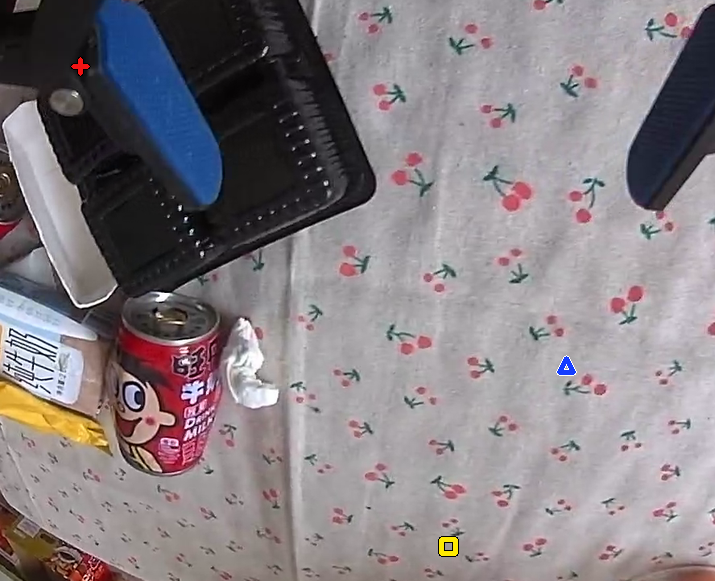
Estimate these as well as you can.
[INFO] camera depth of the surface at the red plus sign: 7 cm.
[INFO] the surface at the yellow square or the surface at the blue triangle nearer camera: The surface at the blue triangle.
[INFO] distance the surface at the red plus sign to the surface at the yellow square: 28 cm.
